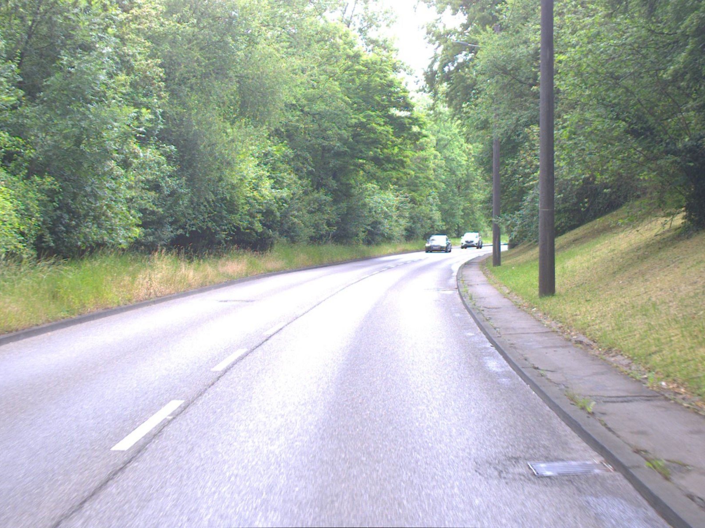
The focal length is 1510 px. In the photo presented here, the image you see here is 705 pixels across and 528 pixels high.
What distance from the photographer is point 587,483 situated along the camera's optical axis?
9.32 metres

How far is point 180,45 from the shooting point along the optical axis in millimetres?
41867

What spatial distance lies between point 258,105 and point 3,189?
22.9 meters

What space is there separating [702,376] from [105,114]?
18317 mm

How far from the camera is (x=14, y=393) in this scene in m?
14.2

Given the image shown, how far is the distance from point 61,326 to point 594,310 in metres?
8.22

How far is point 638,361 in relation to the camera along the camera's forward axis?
663 inches

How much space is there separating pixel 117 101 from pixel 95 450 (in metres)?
23.5

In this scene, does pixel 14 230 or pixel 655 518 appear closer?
pixel 655 518

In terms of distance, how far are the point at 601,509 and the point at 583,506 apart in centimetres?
13

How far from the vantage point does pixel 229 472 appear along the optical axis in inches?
378

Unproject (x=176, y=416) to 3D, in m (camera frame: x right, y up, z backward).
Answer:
(-1.45, -1.25, -12.43)

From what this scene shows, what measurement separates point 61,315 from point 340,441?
43.8 feet

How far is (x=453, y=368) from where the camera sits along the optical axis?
56.9ft

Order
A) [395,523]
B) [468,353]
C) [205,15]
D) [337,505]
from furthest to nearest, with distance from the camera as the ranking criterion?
1. [205,15]
2. [468,353]
3. [337,505]
4. [395,523]

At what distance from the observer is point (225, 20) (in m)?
45.6

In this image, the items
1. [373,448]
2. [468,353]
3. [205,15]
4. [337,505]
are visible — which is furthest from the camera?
[205,15]

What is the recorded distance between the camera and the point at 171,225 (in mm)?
43521

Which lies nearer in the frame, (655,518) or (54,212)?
(655,518)

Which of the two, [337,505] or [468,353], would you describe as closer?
[337,505]

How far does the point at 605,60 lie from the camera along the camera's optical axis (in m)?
31.9

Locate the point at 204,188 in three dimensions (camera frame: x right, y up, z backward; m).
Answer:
(-4.36, 2.20, -44.31)

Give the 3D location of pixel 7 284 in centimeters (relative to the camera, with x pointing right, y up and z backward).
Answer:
(-508, -31, -2218)
